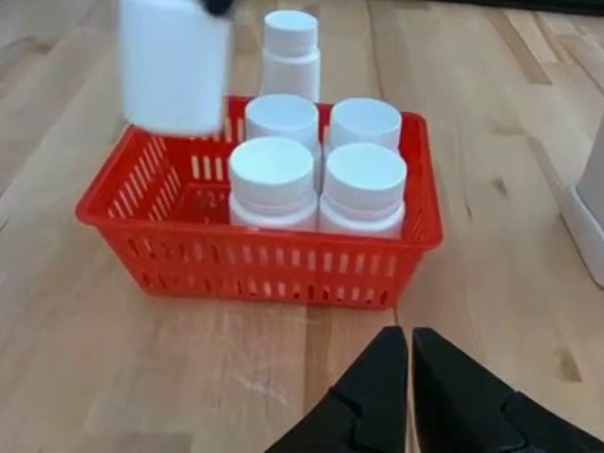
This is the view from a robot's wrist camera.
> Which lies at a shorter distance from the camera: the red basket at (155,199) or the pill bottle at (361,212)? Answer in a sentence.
Of the red basket at (155,199) and the pill bottle at (361,212), the shallower in depth is the pill bottle.
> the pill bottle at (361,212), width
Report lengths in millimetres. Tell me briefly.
Edge to edge, the pill bottle at (361,212) spans 33 mm.
